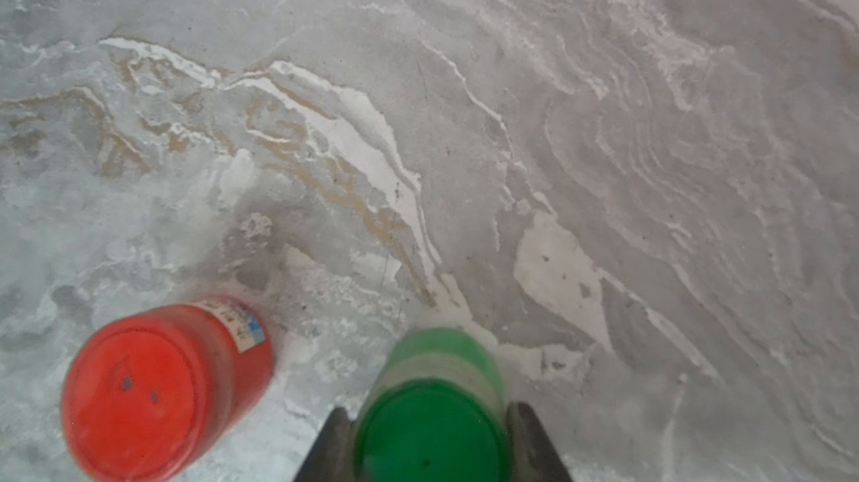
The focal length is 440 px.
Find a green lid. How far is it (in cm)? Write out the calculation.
Location: (430, 448)
Endpoints: (355, 468), (509, 468)
Size in the image = 509 - 355 = 154 px
Physical size ≈ 2.8 cm
Distance = focal length * physical size / size in the image = 440 * 2.8 / 154 = 8.0 cm
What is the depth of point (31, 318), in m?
0.13
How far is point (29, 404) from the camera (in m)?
0.13
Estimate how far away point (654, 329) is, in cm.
11.9
